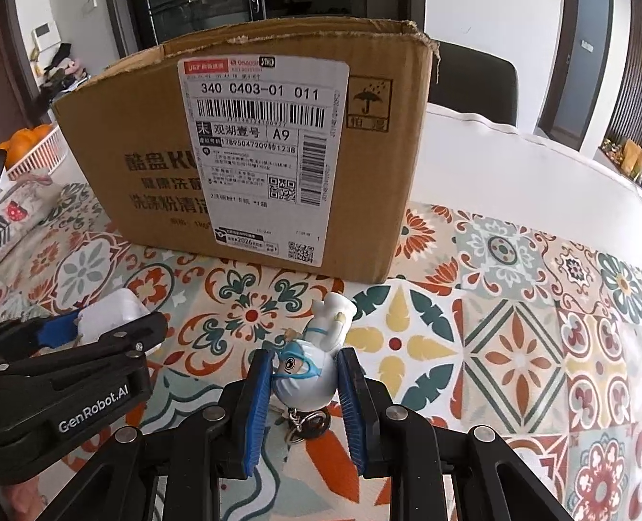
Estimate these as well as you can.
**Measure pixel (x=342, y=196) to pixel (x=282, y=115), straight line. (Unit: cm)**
The real-world distance between pixel (x=342, y=196) and pixel (x=282, y=115) is approximately 5.0 cm.

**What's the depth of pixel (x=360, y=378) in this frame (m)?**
The depth of pixel (x=360, y=378) is 0.092 m.

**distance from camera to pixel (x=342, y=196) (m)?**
Looking through the camera, pixel (x=342, y=196) is about 0.144 m away.

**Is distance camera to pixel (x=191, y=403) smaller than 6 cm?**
No.

